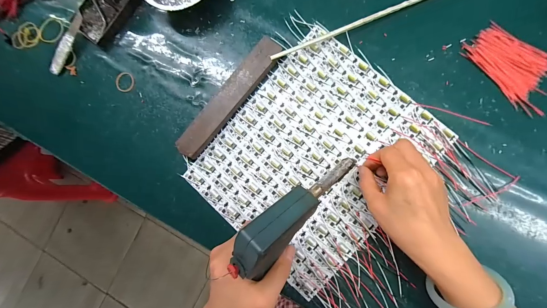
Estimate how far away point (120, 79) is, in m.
0.360
